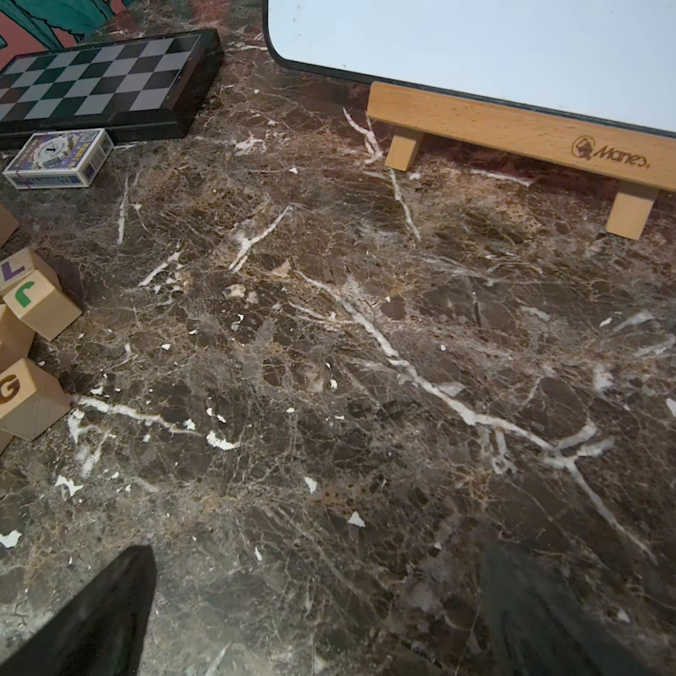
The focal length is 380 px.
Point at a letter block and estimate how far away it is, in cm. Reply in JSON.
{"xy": [25, 400], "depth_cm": 22.1}
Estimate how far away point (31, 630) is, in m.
0.19
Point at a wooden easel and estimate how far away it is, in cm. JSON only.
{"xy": [652, 163], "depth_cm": 20.1}
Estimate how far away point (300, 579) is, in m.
0.18
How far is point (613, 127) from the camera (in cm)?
20.7
